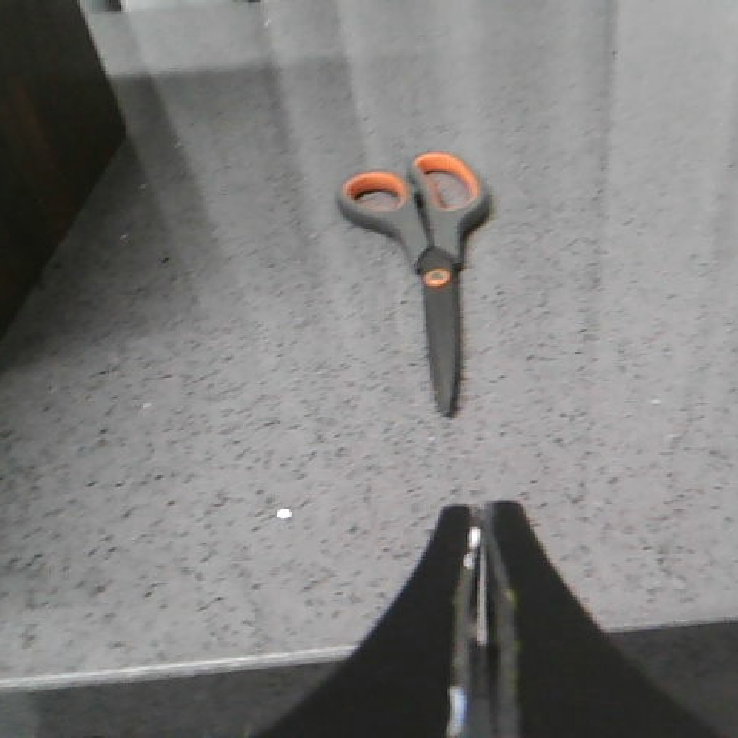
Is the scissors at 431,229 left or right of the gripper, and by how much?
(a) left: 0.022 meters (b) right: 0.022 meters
a
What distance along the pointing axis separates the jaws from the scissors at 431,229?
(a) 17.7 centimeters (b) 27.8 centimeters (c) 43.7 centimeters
b
